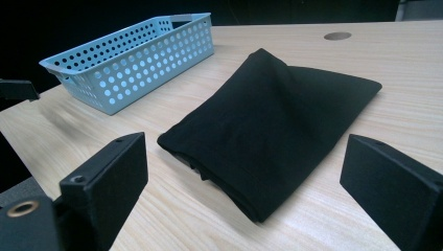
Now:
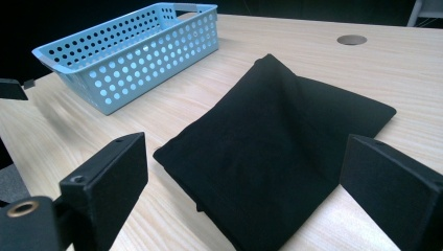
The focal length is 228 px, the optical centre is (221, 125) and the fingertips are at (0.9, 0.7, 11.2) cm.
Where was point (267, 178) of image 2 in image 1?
[266, 144]
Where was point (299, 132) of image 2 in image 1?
[293, 108]
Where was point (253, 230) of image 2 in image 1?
[255, 186]
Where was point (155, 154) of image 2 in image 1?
[158, 139]
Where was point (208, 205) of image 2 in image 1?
[212, 169]
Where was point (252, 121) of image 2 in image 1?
[249, 103]
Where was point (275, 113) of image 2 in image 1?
[270, 95]
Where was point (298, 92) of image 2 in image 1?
[290, 77]
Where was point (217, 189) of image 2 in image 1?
[220, 156]
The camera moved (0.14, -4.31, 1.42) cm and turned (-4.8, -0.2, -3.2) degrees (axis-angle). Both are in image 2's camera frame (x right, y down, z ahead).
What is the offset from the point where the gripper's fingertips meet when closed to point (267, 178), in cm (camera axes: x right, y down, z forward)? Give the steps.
In image 1: (266, 144)
Lens distortion: small
With the camera's turn undone = (266, 144) rotated by (4.8, 0.2, 3.2) degrees = (266, 127)
Disparity in y = 127 - 178 = -51 px
Pixels from centre = 127 - 125 = 2 px
Depth = (focal length × move down - pixels from centre × move ahead) / disparity = (228 × (-4.31) - 2 × 1.42) / (-51) = (-982.68 - 2.84) / (-51) = -985.52 / (-51) = 19.3 cm
Right of the camera = (x - centre x) × depth / focal length = (267 - 221) × 19.3 / 228 = 3.9 cm
Down from the camera = (y - centre y) × depth / focal length = (178 - 125) × 19.3 / 228 = 4.5 cm
From the fingertips = (right, down, depth) - fingertips = (3.9, 4.5, 19.3) - (0.9, 0.7, 11.2) = (3.0, 3.8, 8.1) cm
Would the fingertips close on that exact spot? no
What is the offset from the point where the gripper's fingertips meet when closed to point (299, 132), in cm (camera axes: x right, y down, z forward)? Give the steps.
In image 1: (293, 108)
Lens distortion: small
With the camera's turn undone = (293, 108) rotated by (4.8, 0.2, 3.2) degrees = (296, 93)
Disparity in y = 93 - 132 = -39 px
Pixels from centre = 93 - 125 = -32 px
Depth = (focal length × move down - pixels from centre × move ahead) / disparity = (228 × (-4.31) - (-32) × 1.42) / (-39) = (-982.68 - (-45.44)) / (-39) = -937.24 / (-39) = 24.0 cm
Right of the camera = (x - centre x) × depth / focal length = (299 - 221) × 24.0 / 228 = 8.2 cm
Down from the camera = (y - centre y) × depth / focal length = (132 - 125) × 24.0 / 228 = 0.7 cm
From the fingertips = (right, down, depth) - fingertips = (8.2, 0.7, 24.0) - (0.9, 0.7, 11.2) = (7.3, 0.0, 12.8) cm
Would the fingertips close on that exact spot? no
